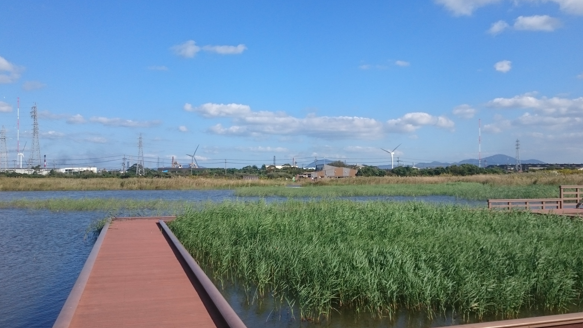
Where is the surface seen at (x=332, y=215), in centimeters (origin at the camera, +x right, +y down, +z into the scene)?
(115, 145, 1404)

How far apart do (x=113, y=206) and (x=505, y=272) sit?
21.2 meters

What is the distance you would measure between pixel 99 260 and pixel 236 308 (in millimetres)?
3564

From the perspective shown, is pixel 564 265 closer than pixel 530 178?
Yes

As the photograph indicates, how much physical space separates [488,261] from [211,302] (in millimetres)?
4452

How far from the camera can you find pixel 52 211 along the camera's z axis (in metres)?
23.3

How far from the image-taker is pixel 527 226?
12.3 m

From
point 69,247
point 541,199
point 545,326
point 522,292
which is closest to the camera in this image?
point 545,326

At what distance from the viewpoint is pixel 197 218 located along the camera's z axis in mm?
13860

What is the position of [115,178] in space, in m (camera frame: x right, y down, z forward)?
(-17.06, 1.44, 49.55)

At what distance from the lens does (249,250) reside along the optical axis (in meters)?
9.75

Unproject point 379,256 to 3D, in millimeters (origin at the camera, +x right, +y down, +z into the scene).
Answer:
(1474, 1541, 8270)

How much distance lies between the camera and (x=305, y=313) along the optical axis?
6.66 m

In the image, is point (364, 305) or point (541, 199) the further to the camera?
point (541, 199)

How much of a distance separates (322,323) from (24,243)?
35.5 ft

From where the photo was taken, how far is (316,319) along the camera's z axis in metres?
6.46

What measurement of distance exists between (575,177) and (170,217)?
3515 cm

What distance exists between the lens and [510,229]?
39.7ft

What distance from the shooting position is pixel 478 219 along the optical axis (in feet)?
44.3

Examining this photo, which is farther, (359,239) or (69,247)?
(69,247)

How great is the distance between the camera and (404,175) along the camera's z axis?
2833 inches

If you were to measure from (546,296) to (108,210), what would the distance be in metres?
20.8

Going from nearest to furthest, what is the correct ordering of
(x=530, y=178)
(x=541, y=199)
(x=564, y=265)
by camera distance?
(x=564, y=265) < (x=541, y=199) < (x=530, y=178)
